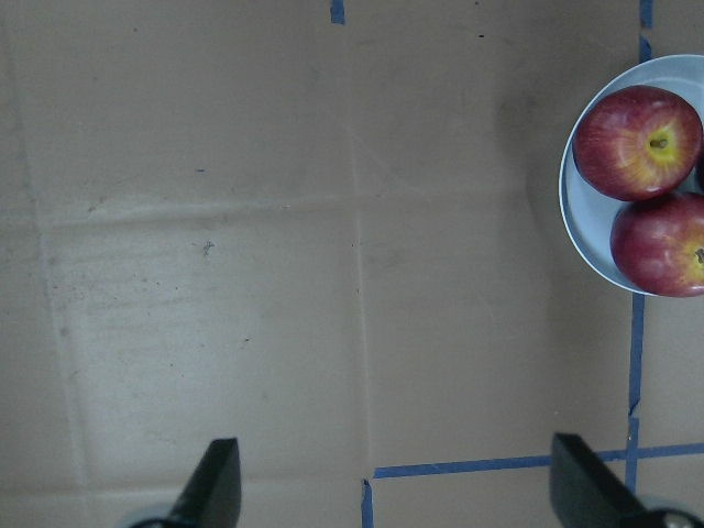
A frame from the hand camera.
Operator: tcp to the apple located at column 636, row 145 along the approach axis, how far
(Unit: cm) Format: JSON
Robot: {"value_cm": 19.0}
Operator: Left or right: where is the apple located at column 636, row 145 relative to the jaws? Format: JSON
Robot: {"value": "right"}
